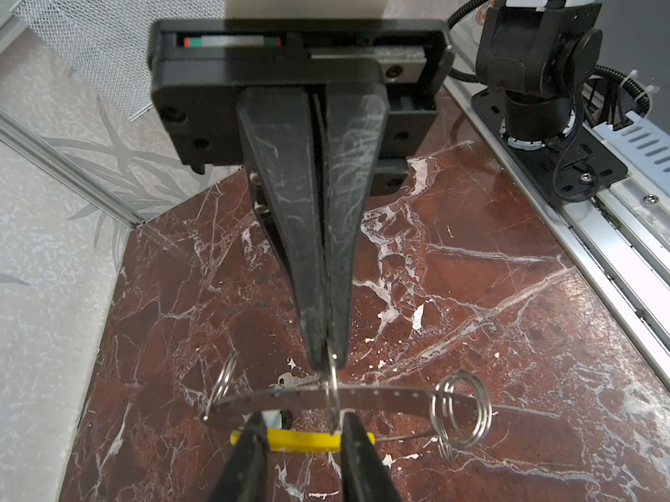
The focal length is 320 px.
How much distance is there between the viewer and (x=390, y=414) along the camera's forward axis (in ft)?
1.071

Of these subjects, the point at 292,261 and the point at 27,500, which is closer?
the point at 292,261

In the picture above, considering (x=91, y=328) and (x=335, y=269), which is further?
(x=91, y=328)

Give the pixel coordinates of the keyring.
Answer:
(448, 415)

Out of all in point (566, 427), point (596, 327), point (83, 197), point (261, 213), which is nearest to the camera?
point (261, 213)

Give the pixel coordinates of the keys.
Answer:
(296, 381)

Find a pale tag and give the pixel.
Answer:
(272, 416)

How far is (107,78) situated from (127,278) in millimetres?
355

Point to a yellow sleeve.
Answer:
(301, 441)

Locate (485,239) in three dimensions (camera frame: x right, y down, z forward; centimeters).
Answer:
(16.4, -1.2, 37.6)

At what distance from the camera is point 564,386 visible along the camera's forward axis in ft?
0.945

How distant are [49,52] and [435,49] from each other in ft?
2.265

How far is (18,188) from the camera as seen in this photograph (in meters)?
0.552

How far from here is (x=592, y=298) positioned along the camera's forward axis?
12.24 inches

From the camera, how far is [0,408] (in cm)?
43.2

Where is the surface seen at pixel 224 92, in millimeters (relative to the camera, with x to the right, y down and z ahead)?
(-34, -45, 95)

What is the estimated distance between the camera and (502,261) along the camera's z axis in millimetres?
357

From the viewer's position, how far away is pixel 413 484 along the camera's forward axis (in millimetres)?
292

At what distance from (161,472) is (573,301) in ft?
1.606

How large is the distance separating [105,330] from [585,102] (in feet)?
2.645

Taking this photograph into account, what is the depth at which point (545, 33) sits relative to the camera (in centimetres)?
28.4
